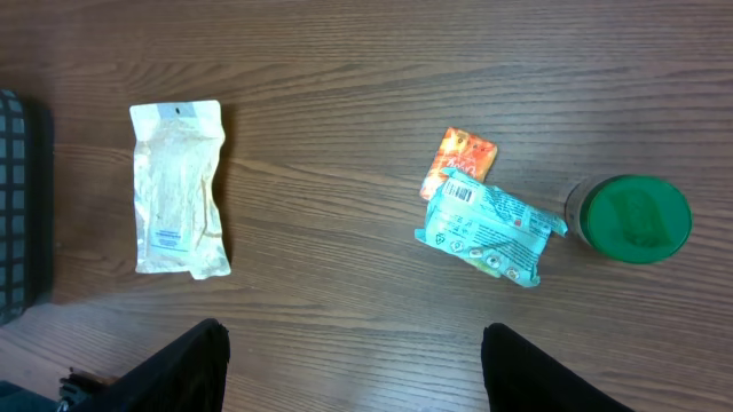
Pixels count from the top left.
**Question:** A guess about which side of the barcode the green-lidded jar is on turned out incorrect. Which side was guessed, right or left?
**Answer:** left

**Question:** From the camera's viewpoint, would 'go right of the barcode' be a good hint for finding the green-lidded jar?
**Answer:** yes

